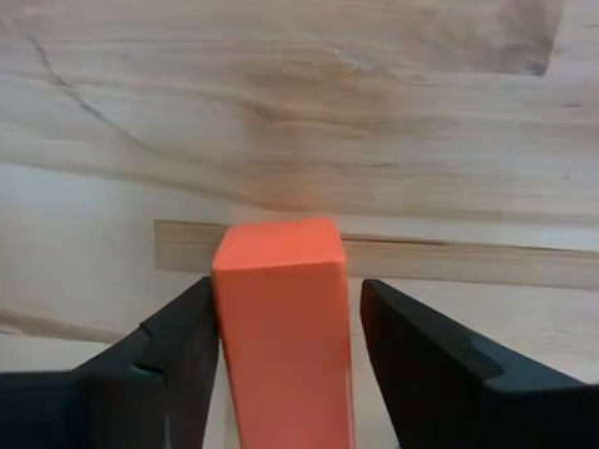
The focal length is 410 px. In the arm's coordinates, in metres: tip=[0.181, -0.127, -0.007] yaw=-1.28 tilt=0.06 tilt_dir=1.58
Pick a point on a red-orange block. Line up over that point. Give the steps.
Red-orange block: at (280, 278)
Going straight down, the gripper lands at: (302, 298)
Gap right in the image: about -0.006 m
Gap up in the image: about 0.014 m
Image right, in the arm's axes = (cos(yaw), sin(yaw)) = (cos(-1.28), sin(-1.28)) = (0.287, -0.958)
Image up, in the arm's axes = (-sin(yaw), cos(yaw)) = (0.958, 0.287)
Move = gap right * image right + gap up * image up = -0.006 * (0.287, -0.958) + 0.014 * (0.958, 0.287) = (0.012, 0.010) m
New position = tip + move = (0.181, -0.127) + (0.012, 0.010) = (0.193, -0.117) m
Distance to move = sqrt(0.012^2 + 0.010^2) = 0.016 m
Lined up before moving (within 0.02 m)? 0.016 < 0.02, so yes
